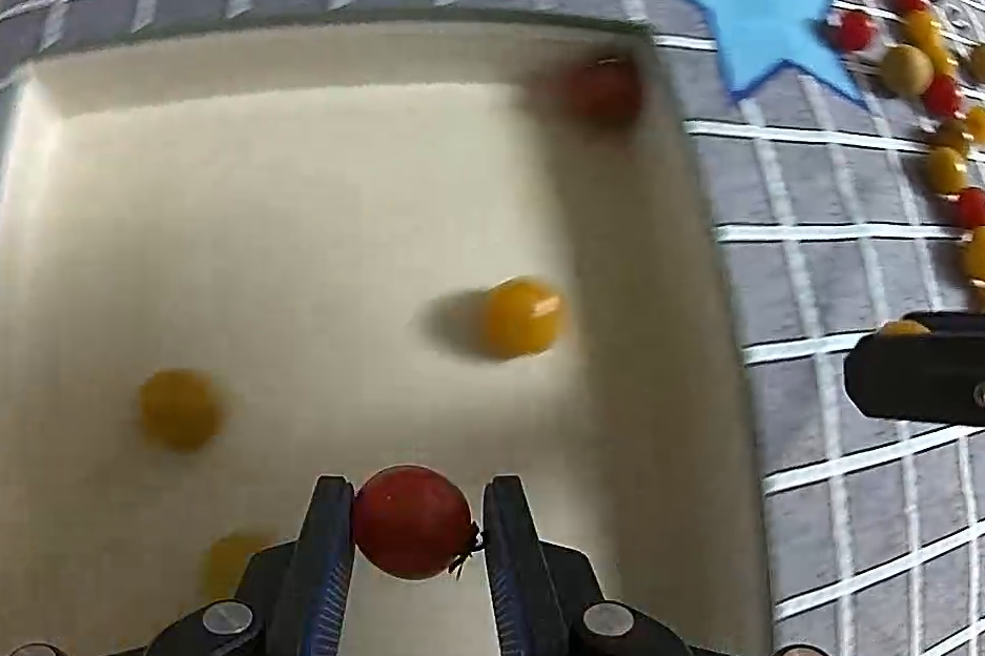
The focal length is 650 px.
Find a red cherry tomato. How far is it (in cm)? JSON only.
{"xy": [410, 519], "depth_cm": 11.1}
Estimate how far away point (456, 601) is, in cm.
16.3
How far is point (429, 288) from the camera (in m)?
0.19
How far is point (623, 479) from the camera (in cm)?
17.6
